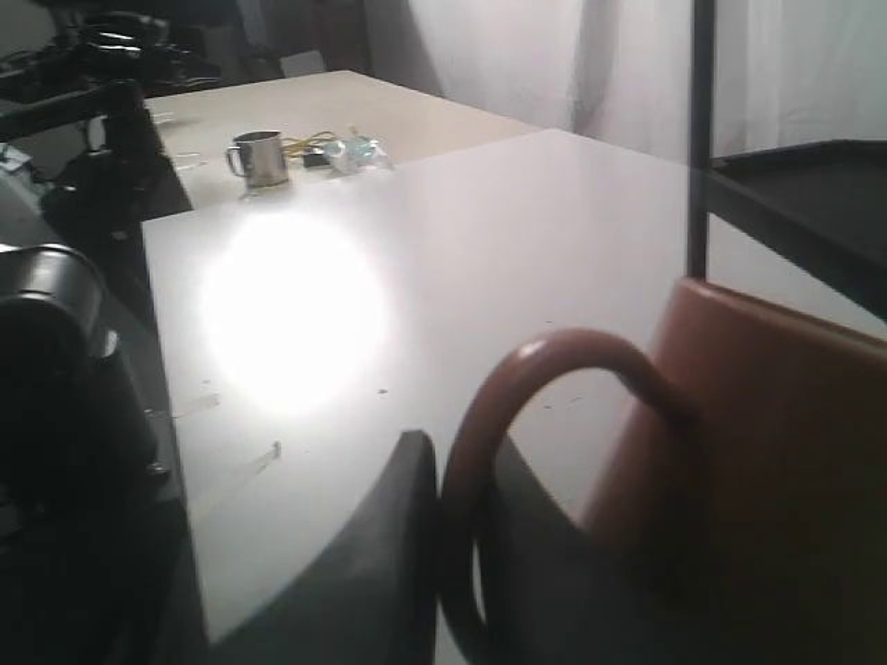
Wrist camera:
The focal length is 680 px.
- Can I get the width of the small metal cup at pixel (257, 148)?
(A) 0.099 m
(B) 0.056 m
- A
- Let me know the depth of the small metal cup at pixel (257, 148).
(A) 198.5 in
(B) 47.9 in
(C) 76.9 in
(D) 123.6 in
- B
